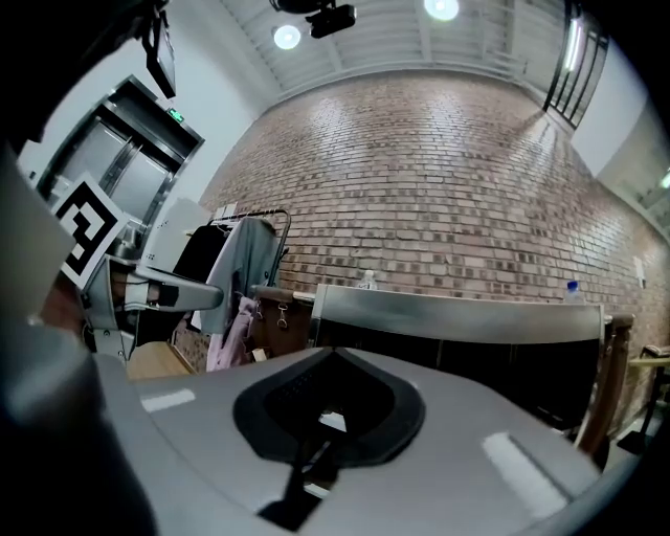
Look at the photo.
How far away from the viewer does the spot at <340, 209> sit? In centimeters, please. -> Looks like 100.5 cm.
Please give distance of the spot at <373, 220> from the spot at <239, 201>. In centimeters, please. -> About 149.9 cm.
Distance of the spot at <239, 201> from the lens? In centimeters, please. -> Its depth is about 151.4 cm.
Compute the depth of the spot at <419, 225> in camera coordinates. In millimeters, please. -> About 803 mm.
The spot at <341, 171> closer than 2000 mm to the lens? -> yes
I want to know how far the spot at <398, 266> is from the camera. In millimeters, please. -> It's 777 mm away.
